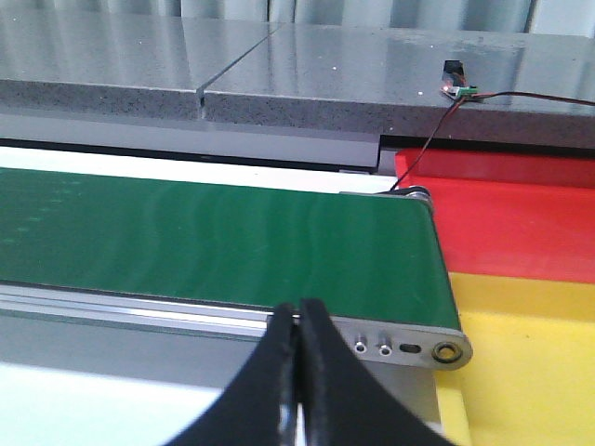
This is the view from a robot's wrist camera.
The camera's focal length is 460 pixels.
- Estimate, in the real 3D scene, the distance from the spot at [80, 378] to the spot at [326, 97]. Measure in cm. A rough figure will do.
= 39
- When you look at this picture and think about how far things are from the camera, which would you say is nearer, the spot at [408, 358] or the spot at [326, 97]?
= spot at [408, 358]
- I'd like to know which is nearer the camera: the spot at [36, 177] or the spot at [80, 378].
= spot at [80, 378]
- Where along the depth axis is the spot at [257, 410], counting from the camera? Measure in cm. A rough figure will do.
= 7
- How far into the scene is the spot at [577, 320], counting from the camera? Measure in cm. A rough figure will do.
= 35
